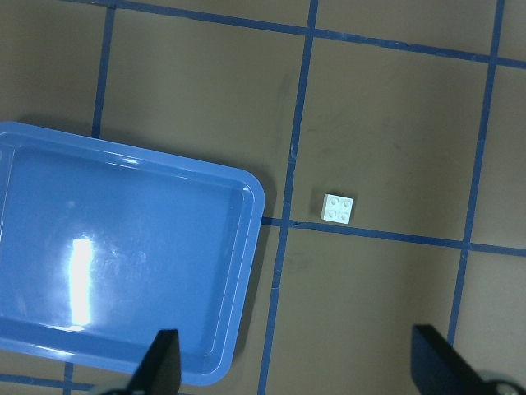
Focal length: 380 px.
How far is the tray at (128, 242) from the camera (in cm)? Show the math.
Actual size ≈ 26.3 cm
Opposite edges: (91, 365), (135, 147)
Size in the image = sqrt((135 - 91)^2 + (365 - 147)^2) = 222 px
Distance = focal length * actual size / size in the image = 380 * 26.3 / 222 = 45.0 cm
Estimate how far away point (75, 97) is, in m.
0.467
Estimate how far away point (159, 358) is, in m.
0.123
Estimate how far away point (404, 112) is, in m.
0.483
